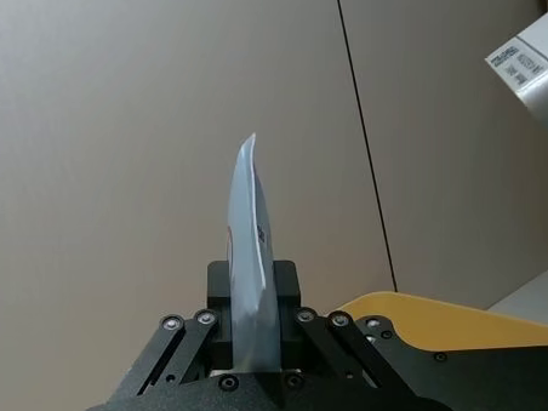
### Find out if the spot at x=363, y=346 is farther than 30 cm from the camera
Yes or no?
No.

### Camera distance of the tube at x=246, y=245? Tell me briefly.
15.4 cm from the camera.

### How big is the depth gap between the spot at x=515, y=150 and the spot at x=389, y=310? Answer in a sentence.
The spot at x=515, y=150 sits 18.7 cm further back.

### Could you check which is nearer to the camera, the spot at x=142, y=395 or the spot at x=90, y=177? Answer in a sentence.
The nearer one is the spot at x=142, y=395.

